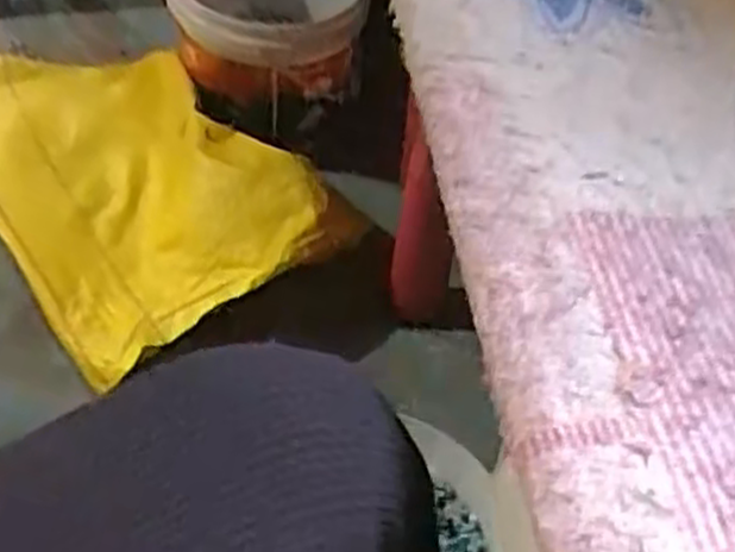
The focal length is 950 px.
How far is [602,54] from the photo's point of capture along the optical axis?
1.420 feet

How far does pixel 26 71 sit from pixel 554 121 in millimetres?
831

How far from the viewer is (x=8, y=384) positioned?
33.60 inches

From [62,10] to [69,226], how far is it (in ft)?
1.275

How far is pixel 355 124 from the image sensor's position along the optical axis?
1.010 m

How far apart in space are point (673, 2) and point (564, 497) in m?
0.275

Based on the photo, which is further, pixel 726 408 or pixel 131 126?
pixel 131 126

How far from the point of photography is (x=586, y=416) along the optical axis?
0.306m

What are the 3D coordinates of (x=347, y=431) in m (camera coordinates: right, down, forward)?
(-0.008, 0.062, 0.376)

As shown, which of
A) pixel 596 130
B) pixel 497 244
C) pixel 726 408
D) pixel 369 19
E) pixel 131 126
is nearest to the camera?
pixel 726 408

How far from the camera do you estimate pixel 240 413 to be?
38.0 centimetres

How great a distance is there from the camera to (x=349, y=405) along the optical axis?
366 millimetres

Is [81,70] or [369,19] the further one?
[81,70]

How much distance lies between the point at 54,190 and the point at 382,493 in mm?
672

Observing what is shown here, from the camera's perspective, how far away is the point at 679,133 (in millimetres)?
399

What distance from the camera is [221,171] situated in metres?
0.891

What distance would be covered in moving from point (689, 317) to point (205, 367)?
185mm

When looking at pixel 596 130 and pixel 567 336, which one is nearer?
pixel 567 336

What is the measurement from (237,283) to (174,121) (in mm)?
222

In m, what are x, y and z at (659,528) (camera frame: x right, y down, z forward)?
(0.088, 0.076, 0.278)

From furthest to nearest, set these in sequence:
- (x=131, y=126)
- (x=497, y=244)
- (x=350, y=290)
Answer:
(x=131, y=126)
(x=350, y=290)
(x=497, y=244)

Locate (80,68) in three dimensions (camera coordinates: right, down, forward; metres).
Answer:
(-0.324, -0.234, 1.095)

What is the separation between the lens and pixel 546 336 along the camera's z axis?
328mm
